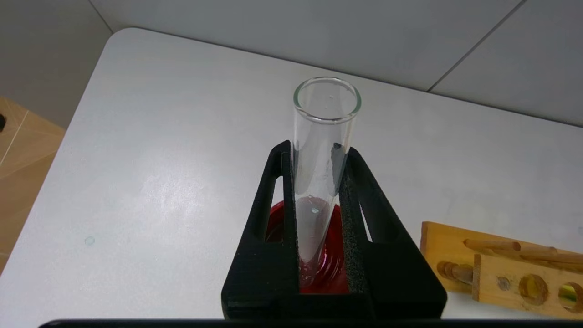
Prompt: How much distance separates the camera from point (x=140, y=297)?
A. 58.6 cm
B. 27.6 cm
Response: B

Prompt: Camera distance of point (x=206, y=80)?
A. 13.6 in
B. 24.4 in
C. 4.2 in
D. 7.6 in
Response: A

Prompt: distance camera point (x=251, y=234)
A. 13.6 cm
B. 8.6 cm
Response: B

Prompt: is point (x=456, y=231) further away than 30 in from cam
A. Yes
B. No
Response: B

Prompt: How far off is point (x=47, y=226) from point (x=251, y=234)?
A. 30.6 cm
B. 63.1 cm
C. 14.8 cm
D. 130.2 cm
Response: A

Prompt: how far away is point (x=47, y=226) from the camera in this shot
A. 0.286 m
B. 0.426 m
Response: A

